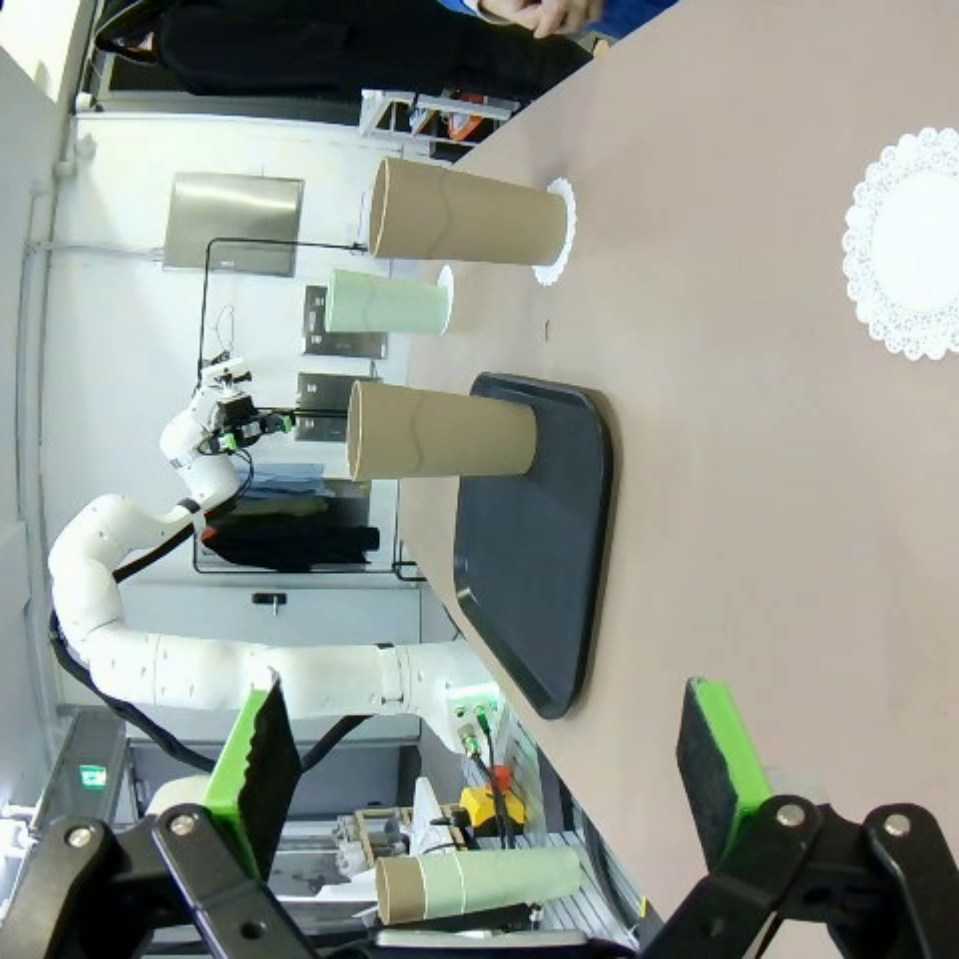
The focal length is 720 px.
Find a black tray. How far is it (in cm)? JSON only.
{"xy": [528, 530], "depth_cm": 63.7}
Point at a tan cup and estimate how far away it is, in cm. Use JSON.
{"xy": [430, 210], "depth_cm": 53.3}
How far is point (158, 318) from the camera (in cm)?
385.7
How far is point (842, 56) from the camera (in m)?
0.267
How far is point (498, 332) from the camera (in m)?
0.745
